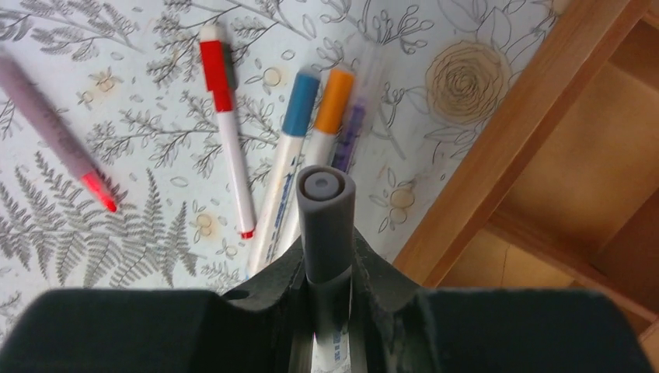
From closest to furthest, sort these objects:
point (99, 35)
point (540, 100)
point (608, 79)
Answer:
point (540, 100) → point (608, 79) → point (99, 35)

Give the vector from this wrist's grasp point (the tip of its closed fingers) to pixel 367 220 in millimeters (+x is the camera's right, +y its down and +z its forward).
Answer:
(20, -1, 39)

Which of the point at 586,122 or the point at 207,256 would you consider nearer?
the point at 586,122

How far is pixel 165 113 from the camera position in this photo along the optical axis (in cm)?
18.5

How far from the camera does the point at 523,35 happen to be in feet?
0.506

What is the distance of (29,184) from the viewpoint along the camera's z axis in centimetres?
20.9

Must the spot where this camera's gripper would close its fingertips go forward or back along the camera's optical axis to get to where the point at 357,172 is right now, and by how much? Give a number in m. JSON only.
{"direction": "forward", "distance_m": 0.032}

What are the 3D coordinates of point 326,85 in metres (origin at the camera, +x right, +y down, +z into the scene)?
(-0.003, -0.051, 0.164)

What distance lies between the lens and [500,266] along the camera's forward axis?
183 millimetres

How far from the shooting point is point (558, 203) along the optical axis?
0.171 metres

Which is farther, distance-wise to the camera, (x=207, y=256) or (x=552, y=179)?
(x=207, y=256)

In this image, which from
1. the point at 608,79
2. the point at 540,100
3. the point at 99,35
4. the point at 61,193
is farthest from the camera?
the point at 61,193

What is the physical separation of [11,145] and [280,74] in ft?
0.571

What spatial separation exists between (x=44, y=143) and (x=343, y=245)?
0.208m

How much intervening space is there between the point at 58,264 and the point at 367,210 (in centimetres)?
21.1

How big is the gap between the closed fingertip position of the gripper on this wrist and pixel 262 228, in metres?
0.054

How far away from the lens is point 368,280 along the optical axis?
8.6cm

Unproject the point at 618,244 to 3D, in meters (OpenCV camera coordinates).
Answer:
(0.143, 0.027, 0.166)

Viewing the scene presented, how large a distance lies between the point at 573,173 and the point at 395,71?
0.102 m

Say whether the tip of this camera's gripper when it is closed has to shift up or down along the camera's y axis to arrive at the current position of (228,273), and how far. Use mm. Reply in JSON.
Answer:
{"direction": "down", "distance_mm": 33}

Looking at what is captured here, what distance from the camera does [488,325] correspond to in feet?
0.104

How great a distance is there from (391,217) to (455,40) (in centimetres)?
9.4

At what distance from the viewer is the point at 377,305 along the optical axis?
0.063 metres

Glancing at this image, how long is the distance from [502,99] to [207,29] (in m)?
0.150

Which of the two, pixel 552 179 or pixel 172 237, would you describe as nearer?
pixel 552 179

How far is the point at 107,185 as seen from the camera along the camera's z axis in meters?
0.202

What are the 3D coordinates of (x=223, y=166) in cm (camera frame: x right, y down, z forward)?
(-6.2, -1.3, 19.0)
